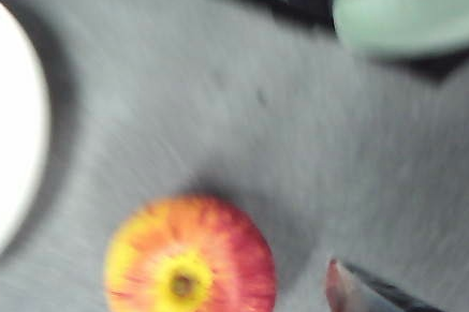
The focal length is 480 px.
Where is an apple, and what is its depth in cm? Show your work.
Position in the image: (191, 276)
Edges: (106, 295), (273, 269)
Size in the image = √((273 − 106)² + (295 − 269)²) = 169 px
True size ≈ 6.7 cm
Depth = focal length × true size / size in the image = 480 × 6.7 / 169 = 19.0 cm
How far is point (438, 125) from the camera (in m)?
0.253
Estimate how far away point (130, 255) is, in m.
0.191
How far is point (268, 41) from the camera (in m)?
0.272
